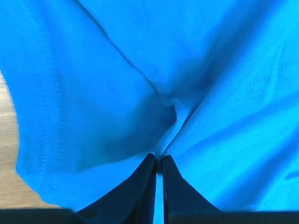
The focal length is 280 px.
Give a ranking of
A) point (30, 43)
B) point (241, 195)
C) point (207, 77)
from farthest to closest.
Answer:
point (241, 195) → point (207, 77) → point (30, 43)

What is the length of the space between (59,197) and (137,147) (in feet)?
0.178

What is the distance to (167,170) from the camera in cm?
11.4

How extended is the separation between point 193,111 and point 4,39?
95 mm

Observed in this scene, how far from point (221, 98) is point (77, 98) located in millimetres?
74

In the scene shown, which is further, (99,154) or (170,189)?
(99,154)

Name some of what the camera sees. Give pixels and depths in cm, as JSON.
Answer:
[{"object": "cloth", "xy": [241, 70], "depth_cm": 14.6}]

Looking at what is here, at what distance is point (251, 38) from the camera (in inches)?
5.52

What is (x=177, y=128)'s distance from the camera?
0.156 metres

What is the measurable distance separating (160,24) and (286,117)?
0.340ft

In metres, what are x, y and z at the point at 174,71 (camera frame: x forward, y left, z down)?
(0.146, -0.013, -0.021)

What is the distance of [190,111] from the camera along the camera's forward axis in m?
0.155

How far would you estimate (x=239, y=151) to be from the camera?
18.2 cm

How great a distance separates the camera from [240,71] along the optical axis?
0.479 feet

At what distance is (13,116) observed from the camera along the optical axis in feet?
0.456

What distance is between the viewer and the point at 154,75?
0.145m

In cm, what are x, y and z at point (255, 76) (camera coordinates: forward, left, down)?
(15.5, -5.9, -2.0)

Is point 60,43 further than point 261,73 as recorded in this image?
No
